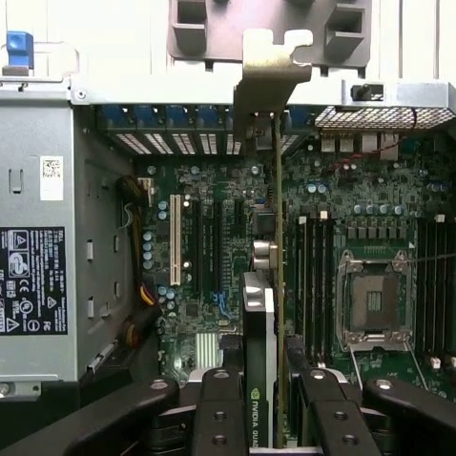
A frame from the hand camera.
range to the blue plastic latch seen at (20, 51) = 0.22 m.
